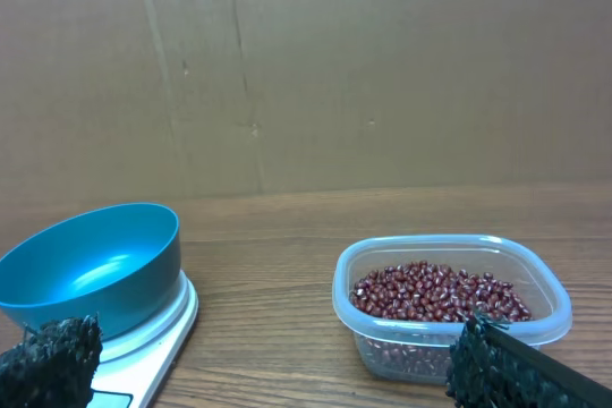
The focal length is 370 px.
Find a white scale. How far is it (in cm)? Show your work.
Location: (139, 353)
Edge pixels: (125, 333), (173, 362)
Apparent size = sqrt((173 - 125)^2 + (362 - 333)^2) = 56 px
Real size: about 4.9 cm
Depth = focal length * real size / apparent size = 370 * 4.9 / 56 = 32.4 cm
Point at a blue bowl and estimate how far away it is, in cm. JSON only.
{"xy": [96, 265], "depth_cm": 40.8}
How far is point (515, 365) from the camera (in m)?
0.074
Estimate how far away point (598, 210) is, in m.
0.468
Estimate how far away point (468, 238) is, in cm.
32.7
